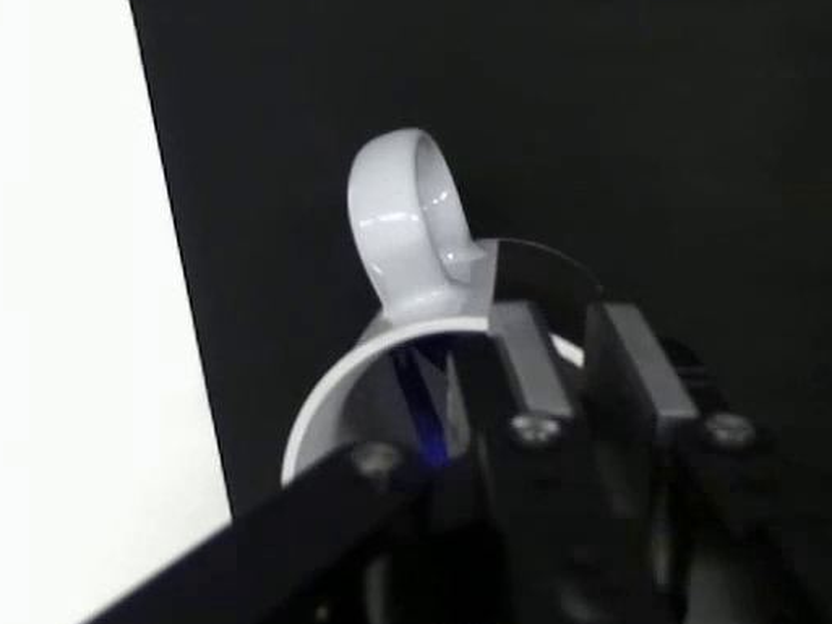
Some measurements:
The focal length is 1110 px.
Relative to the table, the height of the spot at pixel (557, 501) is 22.8 centimetres.
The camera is 33.1 centimetres above the table.
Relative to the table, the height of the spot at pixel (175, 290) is 0.0 centimetres.
